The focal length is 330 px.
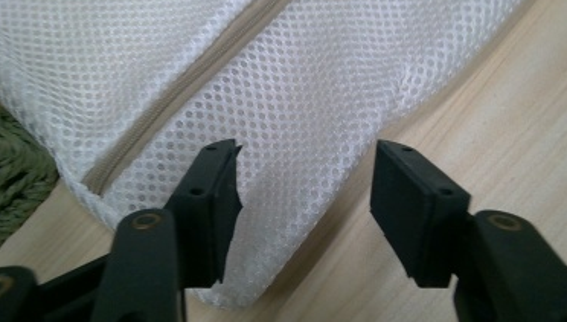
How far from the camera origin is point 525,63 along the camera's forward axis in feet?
0.454

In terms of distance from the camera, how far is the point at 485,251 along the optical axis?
2.52 inches

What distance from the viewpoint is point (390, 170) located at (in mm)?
92

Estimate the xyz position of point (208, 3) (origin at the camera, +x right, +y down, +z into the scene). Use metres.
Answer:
(-0.031, -0.065, 0.137)

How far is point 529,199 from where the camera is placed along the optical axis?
0.417 ft

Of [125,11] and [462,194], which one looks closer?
[462,194]

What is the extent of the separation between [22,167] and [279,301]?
9.9 centimetres

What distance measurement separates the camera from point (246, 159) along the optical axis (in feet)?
0.388

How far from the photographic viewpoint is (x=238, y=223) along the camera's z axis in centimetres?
11.4

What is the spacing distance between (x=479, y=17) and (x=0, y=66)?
189 mm

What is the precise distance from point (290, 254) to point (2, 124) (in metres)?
0.108

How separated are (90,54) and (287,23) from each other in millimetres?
82

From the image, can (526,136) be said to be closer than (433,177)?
No

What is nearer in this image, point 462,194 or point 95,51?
point 462,194

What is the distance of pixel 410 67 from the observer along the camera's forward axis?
131 mm

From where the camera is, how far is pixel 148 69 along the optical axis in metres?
0.132

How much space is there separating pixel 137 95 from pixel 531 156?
0.157m

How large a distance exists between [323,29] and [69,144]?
10.7cm

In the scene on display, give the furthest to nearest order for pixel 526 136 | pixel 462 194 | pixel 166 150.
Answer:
pixel 526 136 → pixel 166 150 → pixel 462 194

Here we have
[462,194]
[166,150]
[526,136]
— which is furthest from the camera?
[526,136]

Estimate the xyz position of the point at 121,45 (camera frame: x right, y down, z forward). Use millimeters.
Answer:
(-67, -48, 138)

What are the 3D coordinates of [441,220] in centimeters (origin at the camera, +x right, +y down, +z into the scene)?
(3.6, 1.3, 7.4)

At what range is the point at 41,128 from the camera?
124 mm
